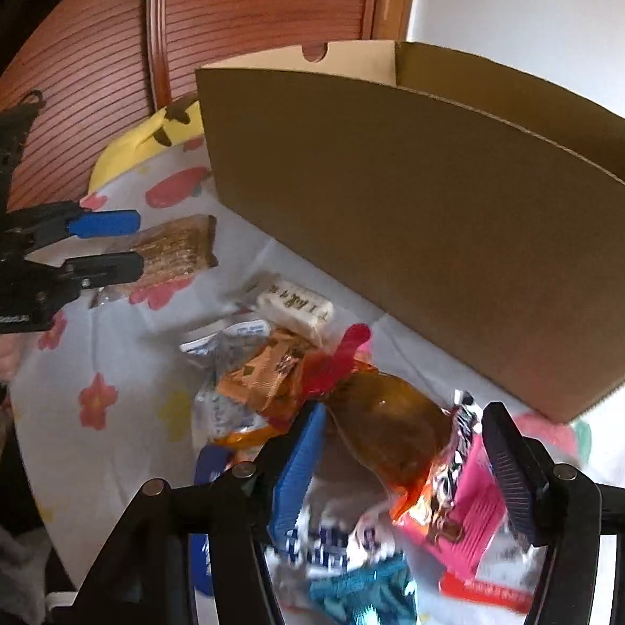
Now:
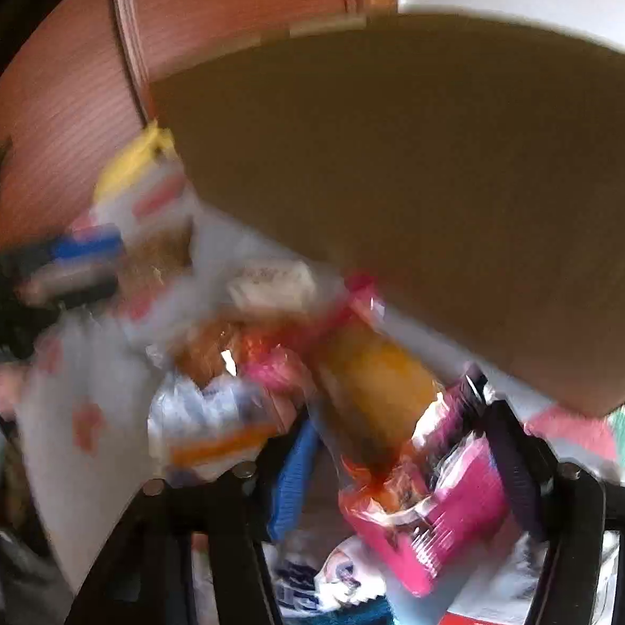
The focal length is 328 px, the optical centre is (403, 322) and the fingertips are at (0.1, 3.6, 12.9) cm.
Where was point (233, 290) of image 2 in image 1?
[263, 302]
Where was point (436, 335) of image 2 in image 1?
[436, 350]
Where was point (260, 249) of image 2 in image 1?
[280, 259]
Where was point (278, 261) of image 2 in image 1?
[309, 291]
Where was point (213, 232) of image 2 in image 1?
[234, 236]
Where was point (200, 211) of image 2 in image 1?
[220, 212]
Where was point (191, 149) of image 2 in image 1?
[218, 152]
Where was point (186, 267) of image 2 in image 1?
[210, 267]
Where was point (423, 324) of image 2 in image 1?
[426, 341]
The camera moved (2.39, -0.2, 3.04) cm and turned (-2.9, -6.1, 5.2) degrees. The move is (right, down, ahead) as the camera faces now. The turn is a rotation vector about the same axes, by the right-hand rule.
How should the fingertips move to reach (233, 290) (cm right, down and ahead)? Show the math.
In image 1: (263, 302)
Lens distortion: too large to triangulate
Depth by eye ≈ 14.9 cm
Right of the camera ≈ -8.6 cm
Down from the camera ≈ -1.6 cm
From the fingertips = (right, down, depth) - fingertips = (-8.6, -1.6, 14.9) - (0.1, 3.6, 12.9) = (-8.7, -5.2, 2.0) cm
Is that point where the fingertips would close? no
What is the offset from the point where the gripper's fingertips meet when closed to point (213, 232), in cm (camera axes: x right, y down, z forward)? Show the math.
In image 1: (234, 236)
Lens distortion: too large to triangulate
Depth by eye ≈ 19.6 cm
Right of the camera ≈ -13.3 cm
Down from the camera ≈ -6.3 cm
From the fingertips = (right, down, depth) - fingertips = (-13.3, -6.3, 19.6) - (0.1, 3.6, 12.9) = (-13.4, -9.9, 6.7) cm
Is that point where the fingertips would close? no
